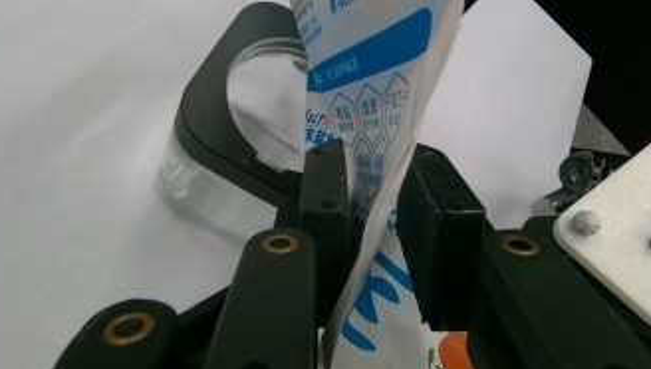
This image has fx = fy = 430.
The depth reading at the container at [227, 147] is 14.2 centimeters.
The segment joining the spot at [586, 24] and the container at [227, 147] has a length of 112.7 centimeters.
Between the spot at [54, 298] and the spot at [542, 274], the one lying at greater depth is the spot at [54, 298].
